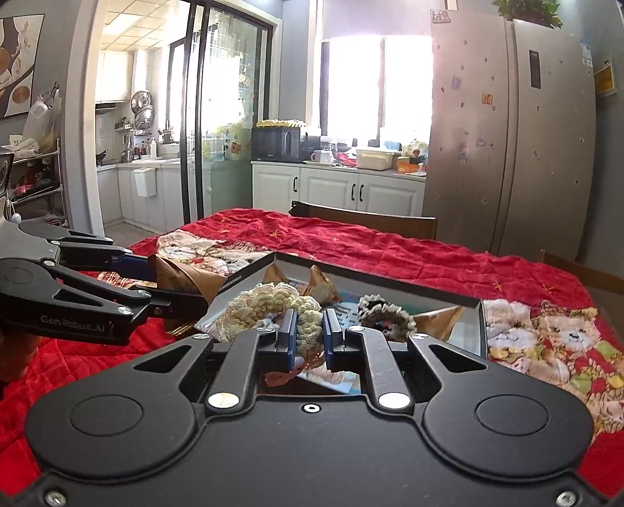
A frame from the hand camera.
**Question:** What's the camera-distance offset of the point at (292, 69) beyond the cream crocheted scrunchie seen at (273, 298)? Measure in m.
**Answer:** 2.1 meters

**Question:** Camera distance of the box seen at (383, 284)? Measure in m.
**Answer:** 0.4 meters

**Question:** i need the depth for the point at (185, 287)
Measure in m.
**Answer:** 0.2 meters

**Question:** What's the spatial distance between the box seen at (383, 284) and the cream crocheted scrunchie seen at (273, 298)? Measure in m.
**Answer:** 0.3 meters

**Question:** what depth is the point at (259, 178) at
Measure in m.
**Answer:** 2.3 meters

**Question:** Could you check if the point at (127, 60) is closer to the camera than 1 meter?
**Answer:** No

